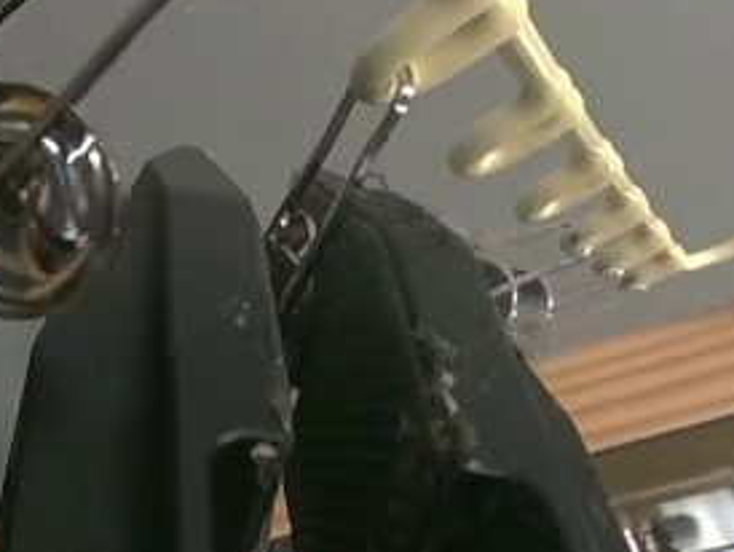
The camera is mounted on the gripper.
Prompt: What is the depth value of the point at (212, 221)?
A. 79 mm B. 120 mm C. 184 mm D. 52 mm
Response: A

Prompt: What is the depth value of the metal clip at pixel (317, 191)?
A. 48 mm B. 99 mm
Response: B

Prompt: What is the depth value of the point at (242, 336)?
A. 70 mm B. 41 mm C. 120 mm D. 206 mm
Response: A

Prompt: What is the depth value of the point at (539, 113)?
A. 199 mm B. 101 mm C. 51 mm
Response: A

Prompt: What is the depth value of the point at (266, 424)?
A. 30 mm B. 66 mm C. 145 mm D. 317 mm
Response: B

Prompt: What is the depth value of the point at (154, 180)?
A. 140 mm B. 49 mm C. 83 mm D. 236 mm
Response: C

